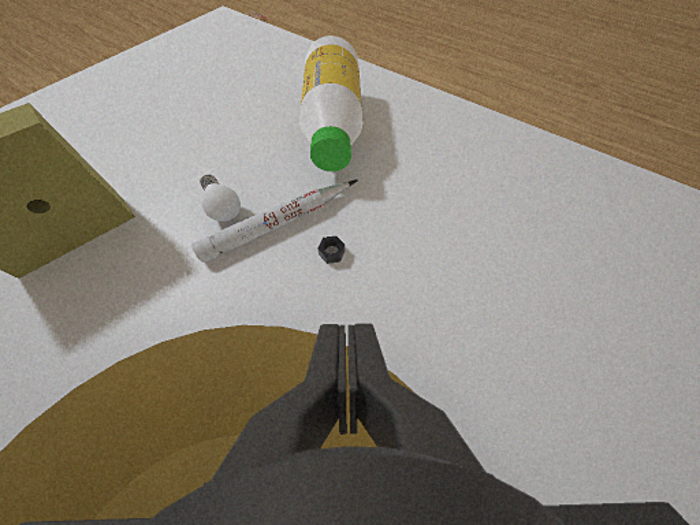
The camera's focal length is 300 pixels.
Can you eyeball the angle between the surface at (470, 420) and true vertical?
90°
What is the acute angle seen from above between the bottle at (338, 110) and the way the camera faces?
0°
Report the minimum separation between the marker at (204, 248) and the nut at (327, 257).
1 in
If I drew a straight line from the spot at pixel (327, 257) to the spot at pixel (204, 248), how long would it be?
3 in
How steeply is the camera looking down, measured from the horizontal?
60°
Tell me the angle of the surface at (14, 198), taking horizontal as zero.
90°
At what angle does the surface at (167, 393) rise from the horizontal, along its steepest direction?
8°
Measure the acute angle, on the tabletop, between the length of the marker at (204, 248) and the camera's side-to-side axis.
31°
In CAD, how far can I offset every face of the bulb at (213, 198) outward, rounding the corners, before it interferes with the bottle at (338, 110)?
2 in
